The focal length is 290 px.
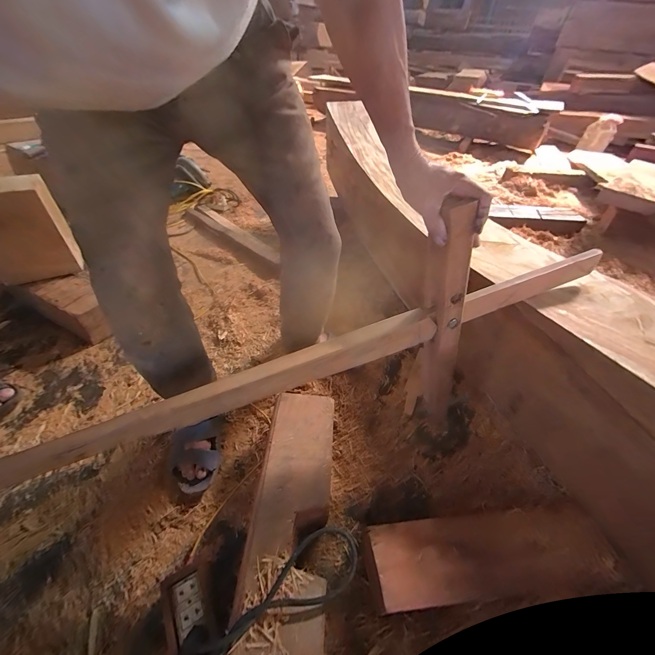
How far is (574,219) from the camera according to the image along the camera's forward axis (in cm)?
160.8

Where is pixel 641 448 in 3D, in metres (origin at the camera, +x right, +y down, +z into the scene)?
(0.482, 0.185, 0.446)

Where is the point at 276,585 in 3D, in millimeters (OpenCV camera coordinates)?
(-75, 377, 423)

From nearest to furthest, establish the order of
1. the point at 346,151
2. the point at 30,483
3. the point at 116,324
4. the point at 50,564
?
the point at 116,324
the point at 50,564
the point at 30,483
the point at 346,151

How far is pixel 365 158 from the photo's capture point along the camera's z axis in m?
1.209

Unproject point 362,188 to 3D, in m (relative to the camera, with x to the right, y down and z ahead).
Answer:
(0.150, -0.593, 1.242)

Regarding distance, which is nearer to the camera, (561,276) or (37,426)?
(561,276)

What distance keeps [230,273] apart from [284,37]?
889 mm

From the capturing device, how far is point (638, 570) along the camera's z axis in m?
0.486

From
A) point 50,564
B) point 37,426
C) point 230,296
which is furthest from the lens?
point 230,296

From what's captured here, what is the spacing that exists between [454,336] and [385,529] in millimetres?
378

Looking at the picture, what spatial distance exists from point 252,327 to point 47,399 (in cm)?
55.6

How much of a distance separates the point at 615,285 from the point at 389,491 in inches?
26.10

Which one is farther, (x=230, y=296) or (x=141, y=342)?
(x=230, y=296)

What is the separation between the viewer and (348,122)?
1.359 m

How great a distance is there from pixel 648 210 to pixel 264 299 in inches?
73.85

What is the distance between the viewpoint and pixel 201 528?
1.880 feet

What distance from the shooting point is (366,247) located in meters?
1.296

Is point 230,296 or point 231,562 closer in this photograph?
point 231,562

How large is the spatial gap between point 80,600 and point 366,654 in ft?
1.622

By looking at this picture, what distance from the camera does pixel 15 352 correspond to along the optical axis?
0.847m

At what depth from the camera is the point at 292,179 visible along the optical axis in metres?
0.502

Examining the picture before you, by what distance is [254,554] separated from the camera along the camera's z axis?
0.446m
